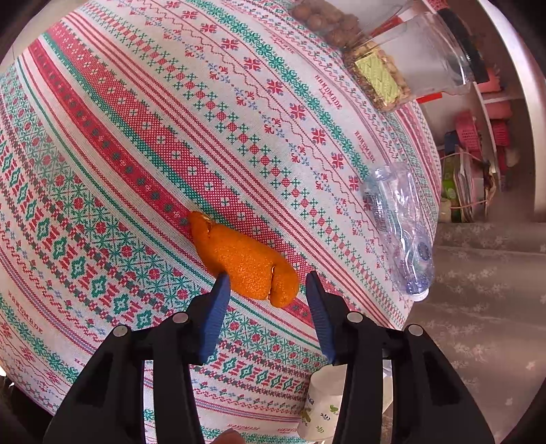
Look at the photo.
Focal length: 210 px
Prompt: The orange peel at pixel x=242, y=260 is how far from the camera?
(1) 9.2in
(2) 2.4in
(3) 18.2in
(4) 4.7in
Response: 4

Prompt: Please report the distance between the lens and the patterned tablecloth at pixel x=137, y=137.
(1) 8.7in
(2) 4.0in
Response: 2

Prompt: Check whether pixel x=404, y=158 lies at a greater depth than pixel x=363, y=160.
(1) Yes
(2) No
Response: 1

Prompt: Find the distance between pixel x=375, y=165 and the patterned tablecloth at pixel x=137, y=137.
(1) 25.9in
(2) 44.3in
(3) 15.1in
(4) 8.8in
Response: 4

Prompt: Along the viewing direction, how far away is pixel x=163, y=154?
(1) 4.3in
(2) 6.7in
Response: 1

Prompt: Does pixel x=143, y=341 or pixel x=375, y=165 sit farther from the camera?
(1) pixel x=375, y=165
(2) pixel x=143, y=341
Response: 1

